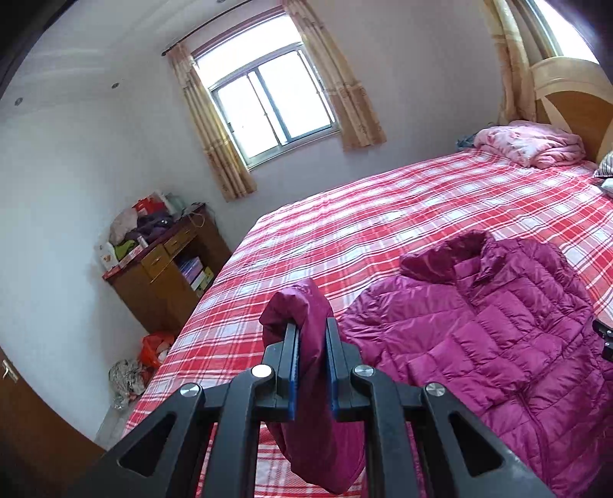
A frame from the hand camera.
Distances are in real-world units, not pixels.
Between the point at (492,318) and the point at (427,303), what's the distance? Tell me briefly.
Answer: They're about 11.5 centimetres apart.
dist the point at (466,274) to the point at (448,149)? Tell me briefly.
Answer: Roughly 204.3 centimetres in a straight line.
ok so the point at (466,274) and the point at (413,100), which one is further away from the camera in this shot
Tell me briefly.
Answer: My answer is the point at (413,100).
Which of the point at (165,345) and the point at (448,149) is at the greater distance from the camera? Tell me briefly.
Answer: It's the point at (448,149).
